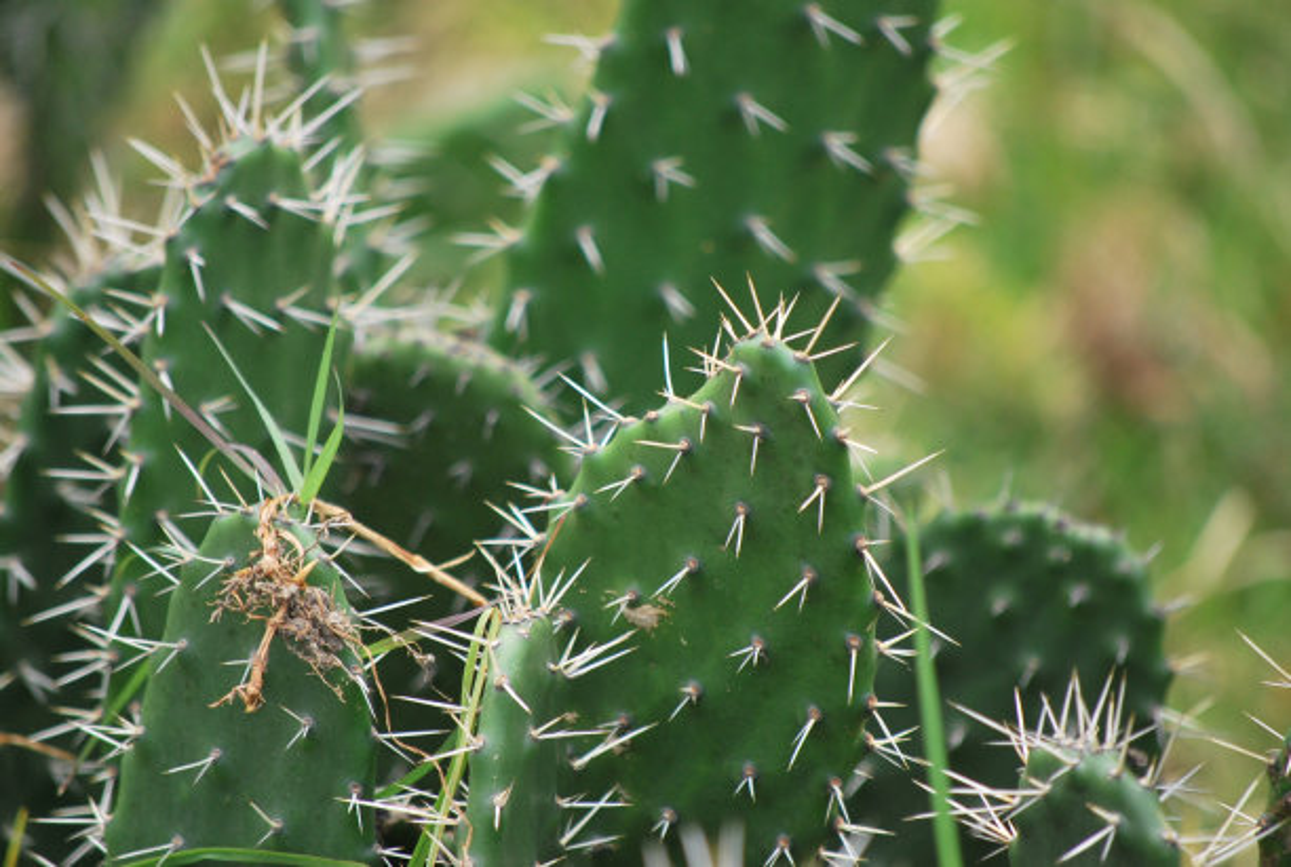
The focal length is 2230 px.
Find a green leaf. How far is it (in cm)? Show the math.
Position in the image: (262, 416)
Opposite edges: (205, 323), (302, 486)
Span in the image = sqrt((302 - 205)**2 + (486 - 323)**2) = 190 px
Real span ~ 6.7 cm
Depth = focal length * real span / span in the image = 2230 * 6.7 / 190 = 78.6 cm
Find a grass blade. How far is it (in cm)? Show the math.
Position in the image: (319, 397)
Opposite edges: (302, 501), (336, 309)
Span in the image = sqrt((336 - 302)**2 + (501 - 309)**2) = 195 px
Real span ~ 7.0 cm
Depth = focal length * real span / span in the image = 2230 * 7.0 / 195 = 80.1 cm
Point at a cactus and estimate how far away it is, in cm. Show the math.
Position in the image: (254, 323)
Opposite edges: (114, 690), (283, 121)
Span in the image = sqrt((283 - 114)**2 + (690 - 121)**2) = 594 px
Real span ~ 23.1 cm
Depth = focal length * real span / span in the image = 2230 * 23.1 / 594 = 86.7 cm
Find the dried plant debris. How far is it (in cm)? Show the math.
Position in the image: (283, 606)
Opposite edges: (262, 703), (271, 501)
Span in the image = sqrt((271 - 262)**2 + (703 - 501)**2) = 202 px
Real span ~ 6.8 cm
Depth = focal length * real span / span in the image = 2230 * 6.8 / 202 = 75.1 cm
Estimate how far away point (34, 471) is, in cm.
94.8
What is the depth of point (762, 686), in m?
0.796
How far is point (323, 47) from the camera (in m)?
1.108
